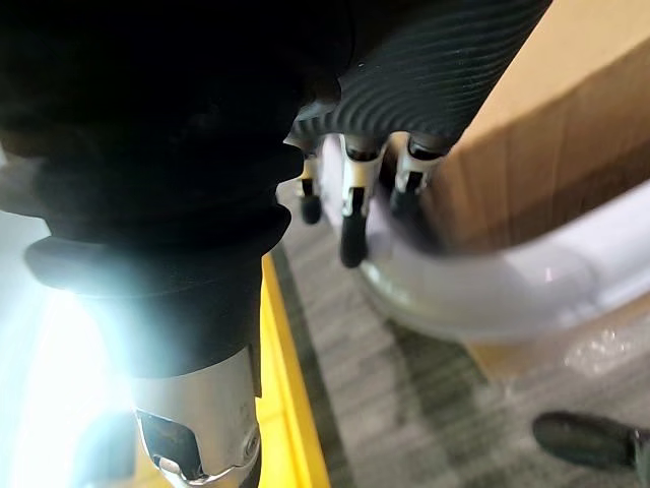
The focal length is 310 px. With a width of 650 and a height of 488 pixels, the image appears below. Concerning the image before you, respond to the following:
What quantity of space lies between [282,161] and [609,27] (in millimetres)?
224

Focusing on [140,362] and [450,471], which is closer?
[140,362]

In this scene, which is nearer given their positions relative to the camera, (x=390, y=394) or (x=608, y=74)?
(x=608, y=74)

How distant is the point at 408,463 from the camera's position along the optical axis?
56.2 centimetres

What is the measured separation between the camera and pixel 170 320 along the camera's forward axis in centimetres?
6.2

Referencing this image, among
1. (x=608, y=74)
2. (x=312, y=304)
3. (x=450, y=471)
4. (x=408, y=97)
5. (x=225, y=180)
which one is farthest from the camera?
(x=312, y=304)

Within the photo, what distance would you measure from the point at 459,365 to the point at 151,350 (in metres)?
0.624

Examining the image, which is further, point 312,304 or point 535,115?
point 312,304

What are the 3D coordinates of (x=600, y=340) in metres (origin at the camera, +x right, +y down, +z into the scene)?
(0.463, 0.137, 0.493)

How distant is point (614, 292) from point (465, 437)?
500 mm

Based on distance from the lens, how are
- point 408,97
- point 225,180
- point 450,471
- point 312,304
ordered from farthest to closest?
1. point 312,304
2. point 450,471
3. point 408,97
4. point 225,180

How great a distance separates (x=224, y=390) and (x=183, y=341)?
0.061 feet

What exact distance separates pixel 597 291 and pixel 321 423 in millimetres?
607

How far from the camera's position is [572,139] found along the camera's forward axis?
7.13 inches

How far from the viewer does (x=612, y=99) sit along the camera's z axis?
168 mm

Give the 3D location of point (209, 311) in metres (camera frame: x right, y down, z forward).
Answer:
(-0.023, 0.012, 0.064)

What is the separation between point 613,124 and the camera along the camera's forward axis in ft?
0.577

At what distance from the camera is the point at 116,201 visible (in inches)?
1.89

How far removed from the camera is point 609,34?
6.36 inches

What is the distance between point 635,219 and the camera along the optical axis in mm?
152

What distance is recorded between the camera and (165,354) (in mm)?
64

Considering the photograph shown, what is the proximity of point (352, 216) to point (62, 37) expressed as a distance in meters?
0.131

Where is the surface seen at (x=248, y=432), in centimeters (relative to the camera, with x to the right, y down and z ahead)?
(-1.9, 4.9, 8.4)
